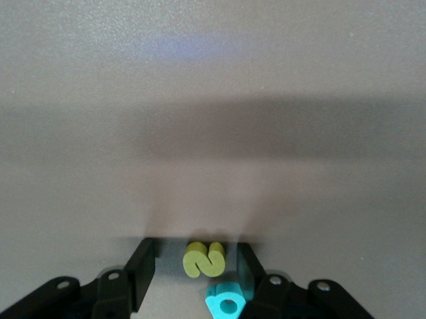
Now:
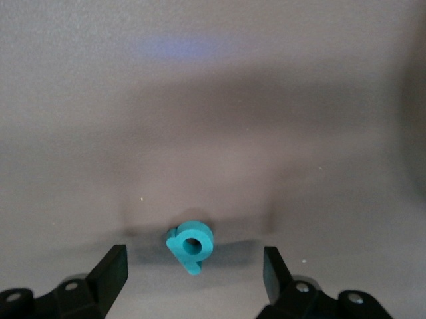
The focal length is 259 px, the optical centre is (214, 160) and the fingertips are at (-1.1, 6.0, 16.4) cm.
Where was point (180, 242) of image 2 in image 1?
[219, 301]
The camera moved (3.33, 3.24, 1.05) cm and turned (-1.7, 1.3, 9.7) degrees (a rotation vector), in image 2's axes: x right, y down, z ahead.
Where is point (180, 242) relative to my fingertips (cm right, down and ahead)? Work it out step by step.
Same point in image 1: (219, 301)
Lens distortion: small
With the camera's turn undone = (219, 301) rotated by (1.7, -1.3, -9.7) degrees = (236, 289)
Shift in x = 236 - 180 = 56 px
Pixels from centre = 236 - 214 = 22 px
Depth = (focal length * move right - pixels from centre * move ahead) / shift = (259 * 3.33 - 22 * 1.05) / 56 = (862.47 - 23.1) / 56 = 839.37 / 56 = 15.0 cm
Right of the camera = (x - centre x) * depth / focal length = (180 - 214) * 15.0 / 259 = -2.0 cm
Down from the camera = (y - centre y) * depth / focal length = (242 - 160) * 15.0 / 259 = 4.7 cm
Offset = (right, down, depth) - fingertips = (-2.0, 4.7, 15.0) - (-1.1, 6.0, 16.4) = (-0.9, -1.3, -1.4) cm
Between the fingers? maybe
